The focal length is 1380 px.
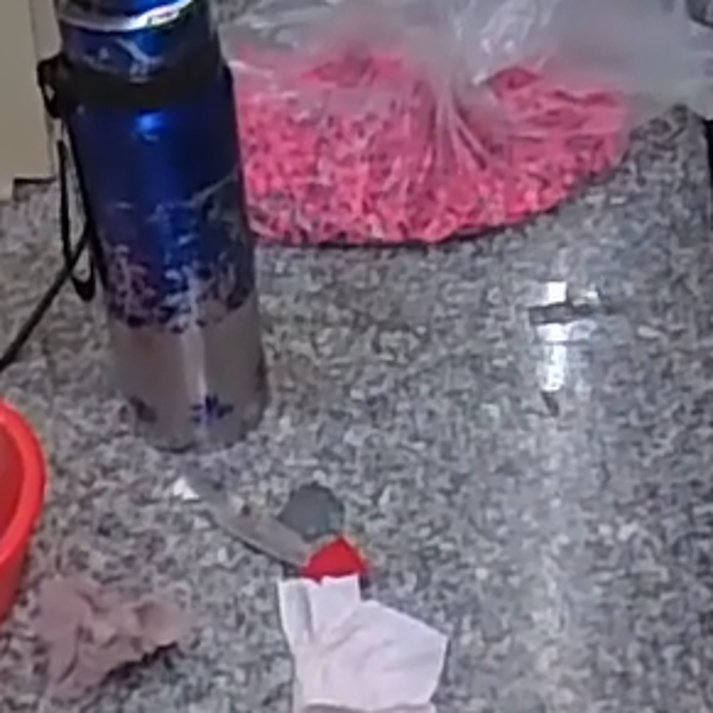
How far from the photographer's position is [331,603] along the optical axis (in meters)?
0.690

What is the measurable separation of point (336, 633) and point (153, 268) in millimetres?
197

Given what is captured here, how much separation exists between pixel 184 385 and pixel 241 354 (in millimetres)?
35

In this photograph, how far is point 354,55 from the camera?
999 millimetres

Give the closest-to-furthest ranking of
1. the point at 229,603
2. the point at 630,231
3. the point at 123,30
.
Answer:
the point at 123,30 < the point at 229,603 < the point at 630,231

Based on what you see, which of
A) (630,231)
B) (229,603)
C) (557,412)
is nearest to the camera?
(229,603)

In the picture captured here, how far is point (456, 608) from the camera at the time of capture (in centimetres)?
70.1

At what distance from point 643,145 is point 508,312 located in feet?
0.647

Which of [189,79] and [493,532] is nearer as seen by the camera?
[189,79]

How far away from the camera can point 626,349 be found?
82.2 centimetres

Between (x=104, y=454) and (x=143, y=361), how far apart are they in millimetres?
65

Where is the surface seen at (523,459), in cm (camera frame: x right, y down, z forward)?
(9.2, 5.6, 76.6)

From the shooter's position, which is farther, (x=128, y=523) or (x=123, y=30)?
(x=128, y=523)

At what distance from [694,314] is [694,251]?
0.195ft

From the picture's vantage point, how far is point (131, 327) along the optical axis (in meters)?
0.716

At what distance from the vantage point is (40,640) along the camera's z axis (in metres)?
0.686

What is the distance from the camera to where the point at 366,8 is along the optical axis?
98.1 centimetres

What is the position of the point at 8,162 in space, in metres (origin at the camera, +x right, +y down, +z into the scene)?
(-0.239, -0.134, 0.957)

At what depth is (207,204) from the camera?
0.663m

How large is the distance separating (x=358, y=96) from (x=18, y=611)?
0.414 meters

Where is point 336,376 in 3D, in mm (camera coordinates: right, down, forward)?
(-11, 11, 815)

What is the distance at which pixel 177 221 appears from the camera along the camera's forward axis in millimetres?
666

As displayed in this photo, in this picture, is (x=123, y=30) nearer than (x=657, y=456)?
Yes
